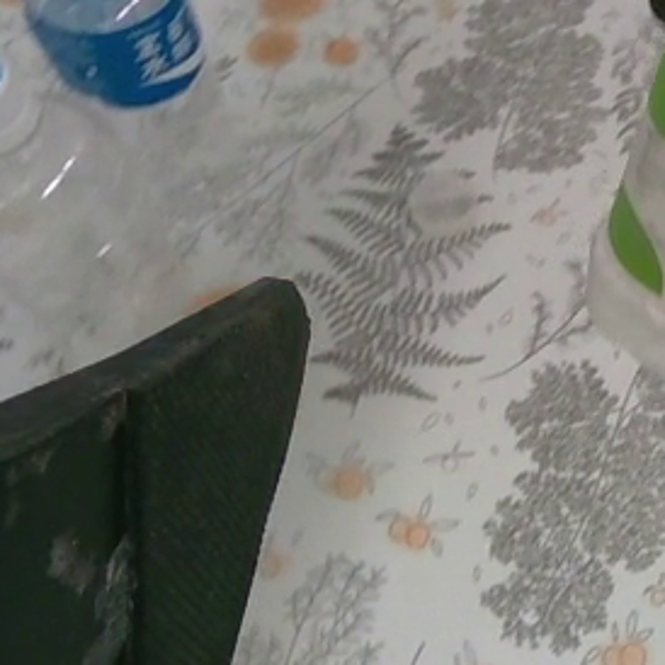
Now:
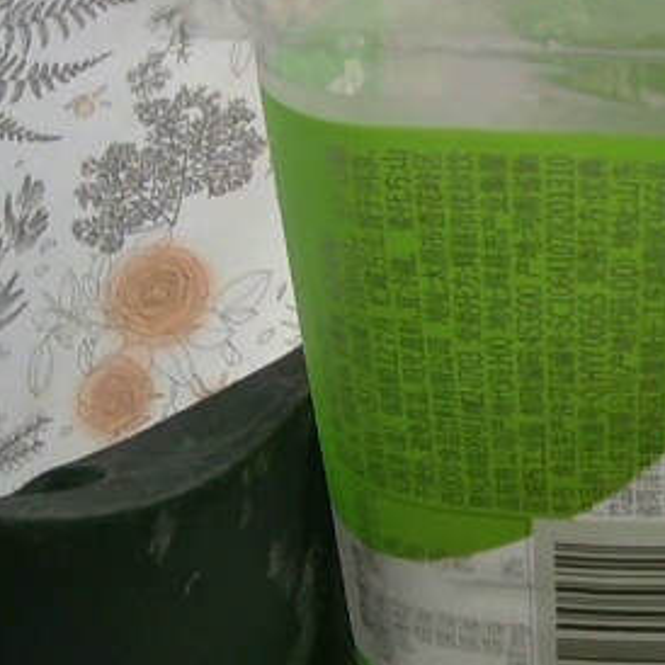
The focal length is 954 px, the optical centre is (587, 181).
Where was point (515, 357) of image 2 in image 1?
moved
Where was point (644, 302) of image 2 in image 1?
moved
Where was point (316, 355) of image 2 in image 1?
on the gripper
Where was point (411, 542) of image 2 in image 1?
moved
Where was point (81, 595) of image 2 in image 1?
on the gripper
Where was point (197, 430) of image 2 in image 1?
on the gripper
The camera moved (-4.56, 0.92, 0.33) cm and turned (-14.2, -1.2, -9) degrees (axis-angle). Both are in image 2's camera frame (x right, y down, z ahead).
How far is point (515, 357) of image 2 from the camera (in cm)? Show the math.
In image 1: it moved, so can't triangulate
Depth by eye ≈ 7.0 cm
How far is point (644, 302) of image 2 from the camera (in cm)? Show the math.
In image 1: it moved, so can't triangulate
Depth by eye ≈ 6.8 cm
